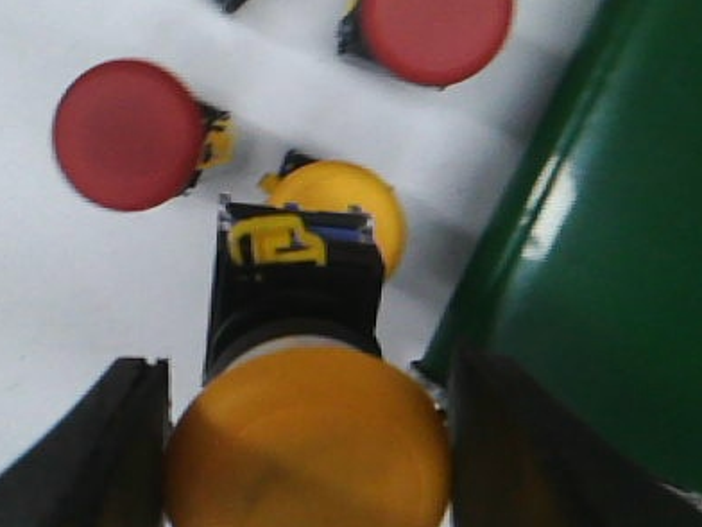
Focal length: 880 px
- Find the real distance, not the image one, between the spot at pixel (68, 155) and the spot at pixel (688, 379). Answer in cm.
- Somewhere around 17.4 cm.
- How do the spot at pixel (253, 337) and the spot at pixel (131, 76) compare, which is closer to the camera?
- The spot at pixel (253, 337) is in front.
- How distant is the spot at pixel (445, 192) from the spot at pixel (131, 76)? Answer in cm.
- Somewhere around 12.5 cm.
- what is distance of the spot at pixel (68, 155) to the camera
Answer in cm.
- 21.8 cm.
